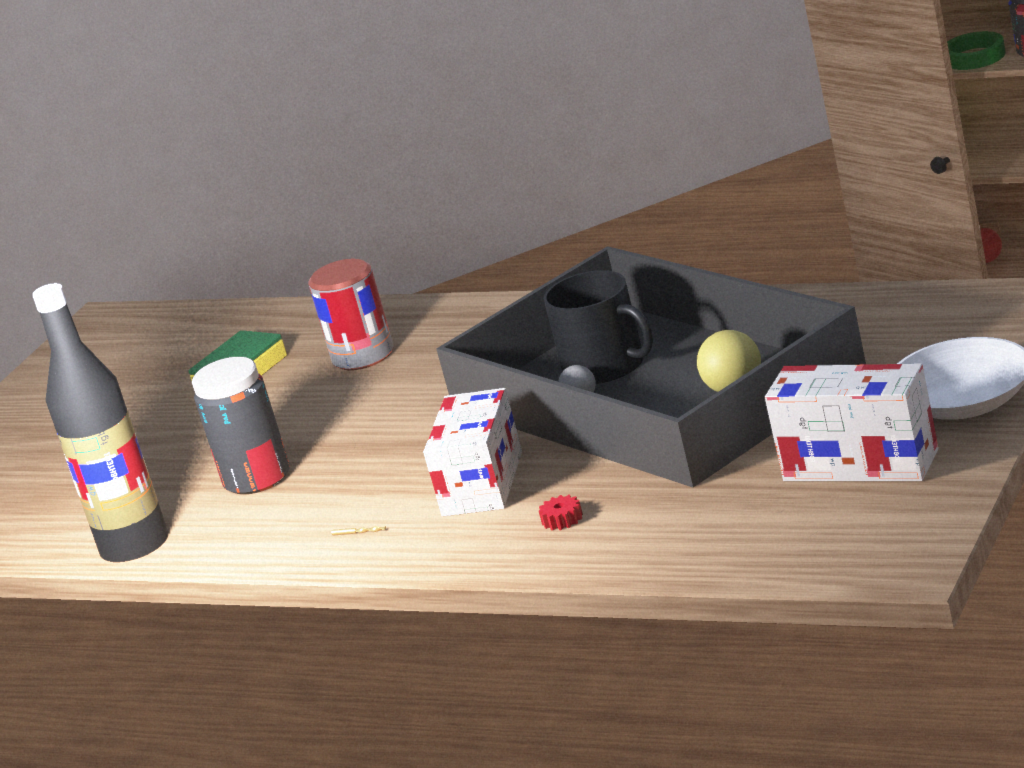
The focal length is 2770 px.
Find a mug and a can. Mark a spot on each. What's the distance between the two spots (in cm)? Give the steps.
Mug: pixel (597, 324), depth ≈ 296.0 cm
Can: pixel (351, 314), depth ≈ 313.8 cm
Offset across the image ≈ 27.4 cm
Depth offset = 313.8 − 296.0 = 17.8 cm
Straight-line distance = √(offset across the image² + depth offset²) = √(27.4² + 17.8²) = 32.7 cm
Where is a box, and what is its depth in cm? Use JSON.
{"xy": [473, 452], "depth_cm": 277.3}
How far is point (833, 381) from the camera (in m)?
2.67
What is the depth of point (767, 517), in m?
2.66
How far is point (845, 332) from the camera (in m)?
2.85
